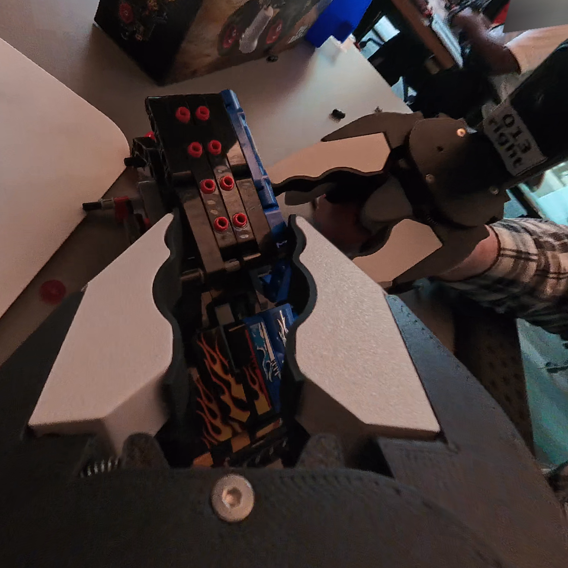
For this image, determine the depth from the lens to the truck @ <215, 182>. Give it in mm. It's roughly 134 millimetres from the lens.
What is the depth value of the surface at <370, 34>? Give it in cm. It's 279.8 centimetres away.
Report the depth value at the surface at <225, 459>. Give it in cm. Maybe 12.7 centimetres.
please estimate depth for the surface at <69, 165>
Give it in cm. The depth is 18.2 centimetres.
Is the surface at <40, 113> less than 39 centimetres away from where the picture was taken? Yes
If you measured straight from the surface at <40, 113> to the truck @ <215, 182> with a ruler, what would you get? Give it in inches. Around 5.4 inches.
